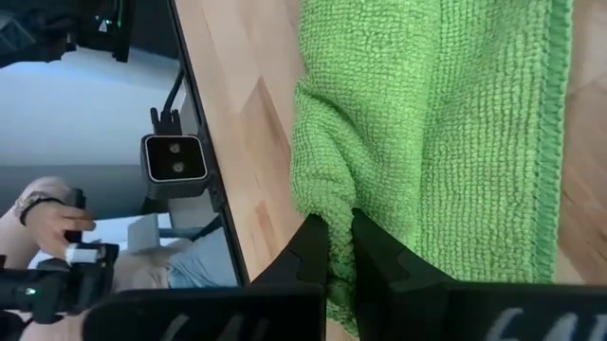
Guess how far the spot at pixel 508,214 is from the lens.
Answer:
8.9 centimeters
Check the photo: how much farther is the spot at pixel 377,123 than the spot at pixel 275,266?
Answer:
3.5 centimeters
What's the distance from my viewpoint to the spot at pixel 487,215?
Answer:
9.3 centimeters
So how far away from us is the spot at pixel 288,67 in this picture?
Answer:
16.3 centimeters
